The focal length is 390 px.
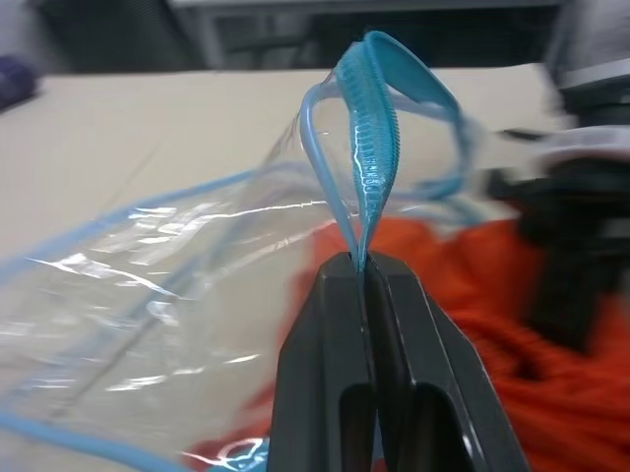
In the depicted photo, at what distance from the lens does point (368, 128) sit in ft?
0.33

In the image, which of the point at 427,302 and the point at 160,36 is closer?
the point at 427,302

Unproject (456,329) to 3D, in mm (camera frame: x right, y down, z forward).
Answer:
(25, 16, 68)

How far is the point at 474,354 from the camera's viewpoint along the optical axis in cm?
6.4

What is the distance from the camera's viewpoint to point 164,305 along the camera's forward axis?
21.9cm

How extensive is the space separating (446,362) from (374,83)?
0.08m

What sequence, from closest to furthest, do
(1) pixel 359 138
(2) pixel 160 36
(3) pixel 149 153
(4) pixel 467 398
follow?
(4) pixel 467 398 < (1) pixel 359 138 < (3) pixel 149 153 < (2) pixel 160 36

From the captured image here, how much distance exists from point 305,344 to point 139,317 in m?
0.18

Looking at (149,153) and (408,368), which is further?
(149,153)

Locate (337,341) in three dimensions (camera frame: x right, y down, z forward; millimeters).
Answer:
(4, 17, 62)

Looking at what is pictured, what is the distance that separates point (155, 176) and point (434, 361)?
32.0 centimetres

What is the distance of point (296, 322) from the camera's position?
7.2 centimetres

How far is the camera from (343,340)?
0.06 metres

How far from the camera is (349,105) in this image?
0.348ft

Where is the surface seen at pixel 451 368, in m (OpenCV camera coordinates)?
(0.021, 0.021, 0.061)

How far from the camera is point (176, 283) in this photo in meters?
0.23

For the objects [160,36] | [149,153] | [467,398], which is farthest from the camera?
[160,36]

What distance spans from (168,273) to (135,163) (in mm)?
166

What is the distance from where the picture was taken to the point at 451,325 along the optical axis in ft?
0.22

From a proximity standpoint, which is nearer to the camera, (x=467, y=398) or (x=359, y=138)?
(x=467, y=398)

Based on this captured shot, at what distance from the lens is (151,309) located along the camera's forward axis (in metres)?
0.22

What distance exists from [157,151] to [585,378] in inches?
14.24
